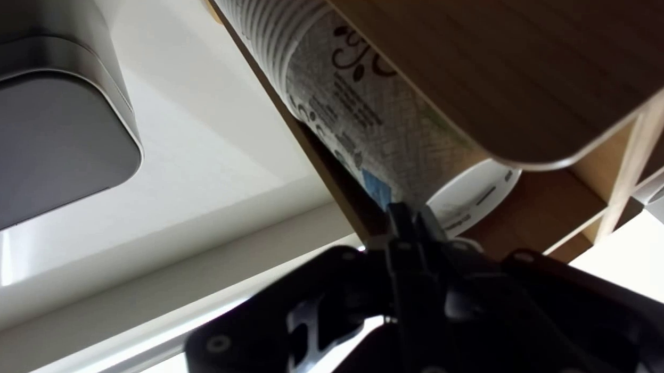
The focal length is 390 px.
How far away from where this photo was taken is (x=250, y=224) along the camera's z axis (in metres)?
0.876

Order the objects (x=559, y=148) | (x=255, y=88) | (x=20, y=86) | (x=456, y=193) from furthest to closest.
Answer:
(x=255, y=88)
(x=20, y=86)
(x=456, y=193)
(x=559, y=148)

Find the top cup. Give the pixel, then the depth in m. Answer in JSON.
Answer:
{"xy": [377, 123], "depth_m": 0.178}

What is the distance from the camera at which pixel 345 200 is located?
0.219m

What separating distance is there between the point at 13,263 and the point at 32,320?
0.182 metres

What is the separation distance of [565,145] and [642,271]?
3.711 ft

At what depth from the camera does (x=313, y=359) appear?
0.350ft

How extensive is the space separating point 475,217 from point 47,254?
2.408 ft

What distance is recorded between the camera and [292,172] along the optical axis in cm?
81.8

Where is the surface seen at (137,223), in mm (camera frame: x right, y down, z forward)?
(-353, 68, 714)

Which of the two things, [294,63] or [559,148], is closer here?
[559,148]

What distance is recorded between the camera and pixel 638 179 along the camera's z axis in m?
0.182

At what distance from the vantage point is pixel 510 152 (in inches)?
4.53

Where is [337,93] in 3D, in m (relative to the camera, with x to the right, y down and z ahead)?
(0.003, -0.046, 0.194)

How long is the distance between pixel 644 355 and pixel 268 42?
216 millimetres

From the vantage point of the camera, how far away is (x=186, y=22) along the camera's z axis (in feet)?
1.645

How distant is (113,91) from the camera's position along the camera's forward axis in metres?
0.312

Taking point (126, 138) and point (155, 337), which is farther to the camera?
point (155, 337)
